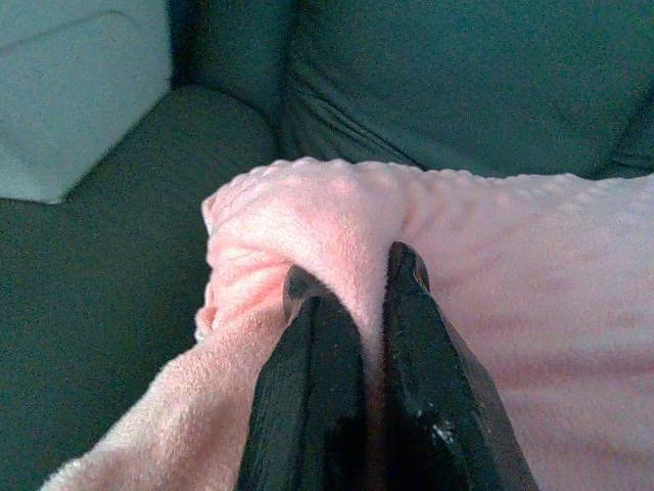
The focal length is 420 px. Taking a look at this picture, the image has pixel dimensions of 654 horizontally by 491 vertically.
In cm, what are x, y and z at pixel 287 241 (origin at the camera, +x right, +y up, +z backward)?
(-1.0, 0.1, -10.1)

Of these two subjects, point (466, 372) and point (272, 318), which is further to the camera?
point (272, 318)

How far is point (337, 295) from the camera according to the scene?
78 mm

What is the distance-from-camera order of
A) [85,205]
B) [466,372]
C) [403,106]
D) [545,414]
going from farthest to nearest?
[403,106] → [85,205] → [545,414] → [466,372]

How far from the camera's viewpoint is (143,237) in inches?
14.56

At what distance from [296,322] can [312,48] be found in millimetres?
568

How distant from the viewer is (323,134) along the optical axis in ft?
1.924

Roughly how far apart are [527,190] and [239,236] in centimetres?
11.8

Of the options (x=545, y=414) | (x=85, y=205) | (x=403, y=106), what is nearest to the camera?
(x=545, y=414)

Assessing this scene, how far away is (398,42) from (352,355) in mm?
537

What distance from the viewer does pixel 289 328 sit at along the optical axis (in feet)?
0.235

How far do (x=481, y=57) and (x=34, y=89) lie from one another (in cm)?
47.6

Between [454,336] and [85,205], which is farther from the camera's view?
[85,205]

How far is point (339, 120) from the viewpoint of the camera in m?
0.577

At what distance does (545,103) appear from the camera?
54.3cm

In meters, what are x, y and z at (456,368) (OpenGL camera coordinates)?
(0.019, -0.018, -0.062)

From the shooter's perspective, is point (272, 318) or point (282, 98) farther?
point (282, 98)

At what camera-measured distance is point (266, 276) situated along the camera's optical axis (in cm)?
10.9

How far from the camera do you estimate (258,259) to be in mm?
115

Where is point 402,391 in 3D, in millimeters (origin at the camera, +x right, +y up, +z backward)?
(10, -21, -60)

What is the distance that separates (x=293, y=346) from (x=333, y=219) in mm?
38

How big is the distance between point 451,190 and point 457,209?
0.42 inches

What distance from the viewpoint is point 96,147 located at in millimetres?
411
